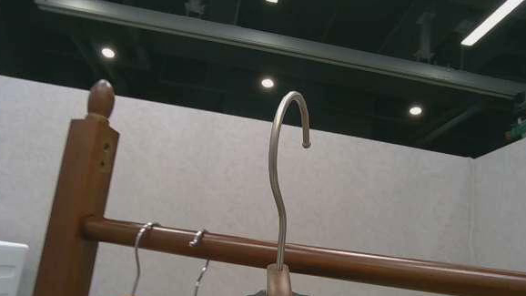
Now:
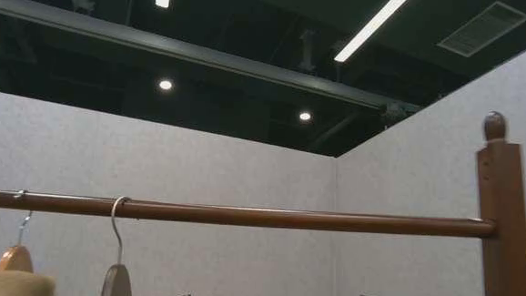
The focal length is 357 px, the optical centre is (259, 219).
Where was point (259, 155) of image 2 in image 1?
[382, 156]
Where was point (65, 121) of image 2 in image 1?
[182, 123]
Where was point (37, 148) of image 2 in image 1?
[156, 150]
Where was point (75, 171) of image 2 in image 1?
[190, 174]
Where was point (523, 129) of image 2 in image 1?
out of view
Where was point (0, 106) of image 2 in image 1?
[124, 110]
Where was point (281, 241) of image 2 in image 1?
[405, 255]
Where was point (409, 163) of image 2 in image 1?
out of view
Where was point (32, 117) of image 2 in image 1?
[152, 121]
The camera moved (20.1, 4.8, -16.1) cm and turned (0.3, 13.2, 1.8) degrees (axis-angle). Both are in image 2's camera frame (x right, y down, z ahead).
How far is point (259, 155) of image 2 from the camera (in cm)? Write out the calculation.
In image 1: (382, 156)
Lens distortion: small
Corrected for the turn = (382, 156) rotated by (-0.3, -13.2, -1.8) degrees = (293, 159)
Disparity in x = 293 - 259 = 34 px
Pixels from centre = 293 - 259 = 34 px
Depth = (focal length * move right - pixels from centre * move ahead) / disparity = (357 * 20.1 - 34 * (-16.1)) / 34 = (7175.7 - (-547.4)) / 34 = 7723.1 / 34 = 227.2 cm
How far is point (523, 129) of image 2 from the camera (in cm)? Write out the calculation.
In image 1: out of view, so can't triangulate
Depth: about 118.1 cm
